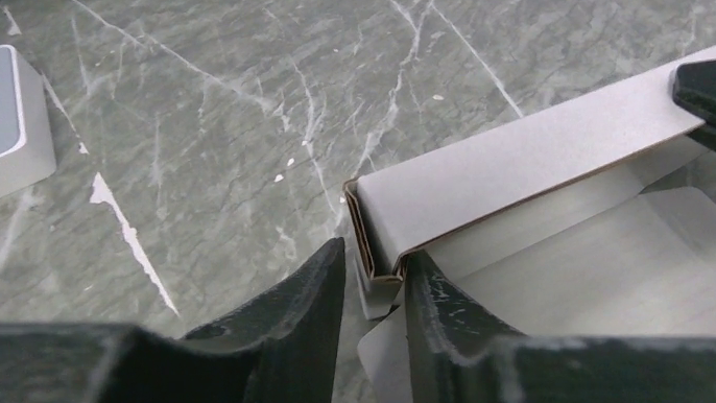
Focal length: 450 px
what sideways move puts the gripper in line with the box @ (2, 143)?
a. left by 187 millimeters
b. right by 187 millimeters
a. left by 187 millimeters
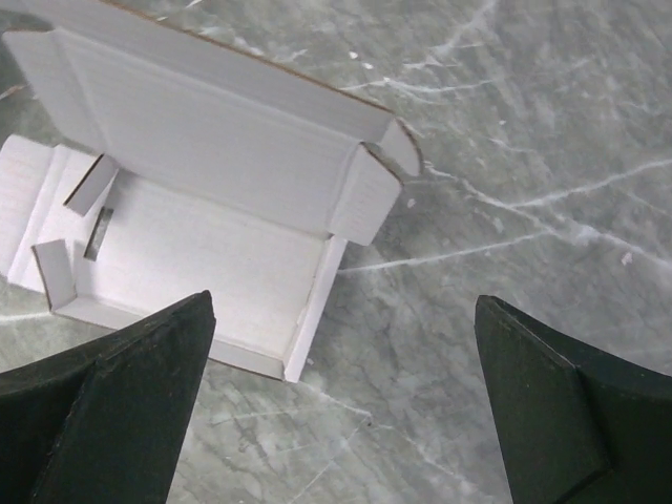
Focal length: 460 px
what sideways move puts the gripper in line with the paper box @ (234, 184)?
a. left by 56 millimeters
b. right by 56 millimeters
a. left by 56 millimeters
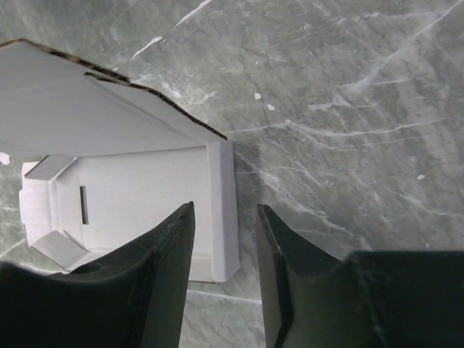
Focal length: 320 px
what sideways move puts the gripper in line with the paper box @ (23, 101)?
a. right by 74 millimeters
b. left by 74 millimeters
b. left by 74 millimeters
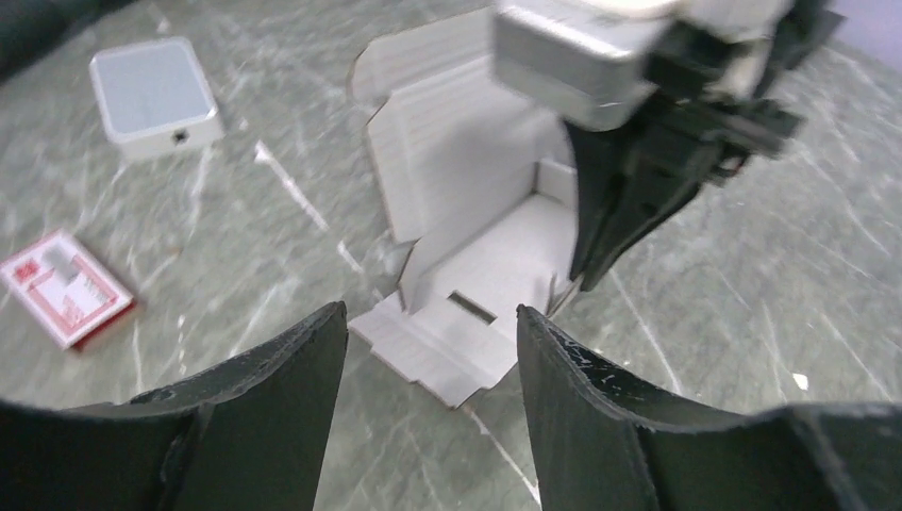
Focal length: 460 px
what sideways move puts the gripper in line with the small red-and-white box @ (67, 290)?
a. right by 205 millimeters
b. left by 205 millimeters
b. left by 205 millimeters
